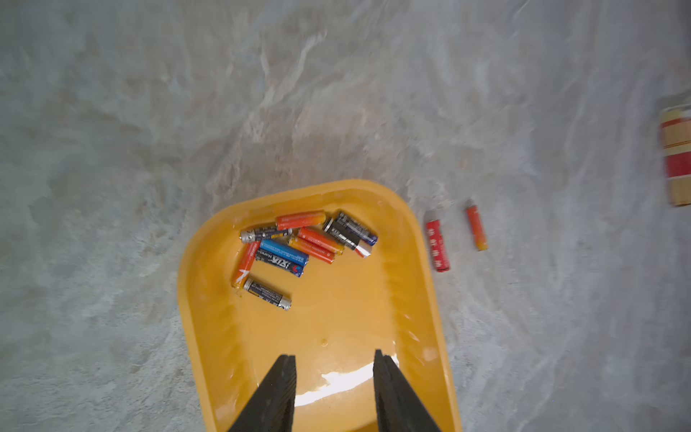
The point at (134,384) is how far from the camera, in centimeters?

20

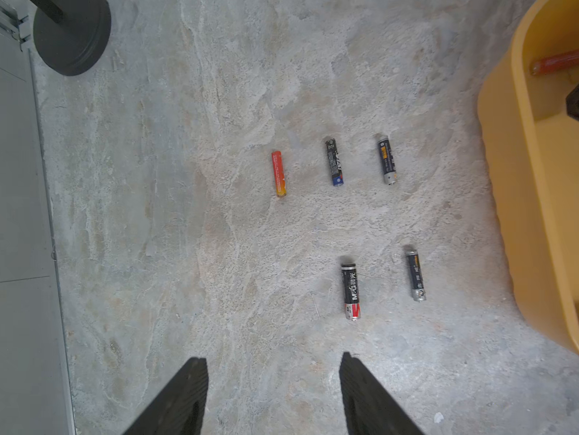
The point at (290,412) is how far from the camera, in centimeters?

23

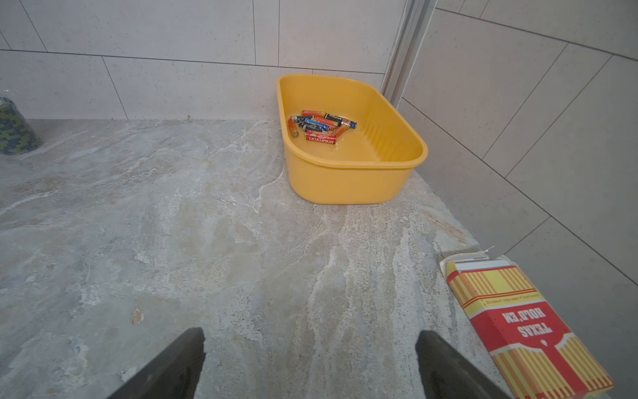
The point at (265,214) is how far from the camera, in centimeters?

25

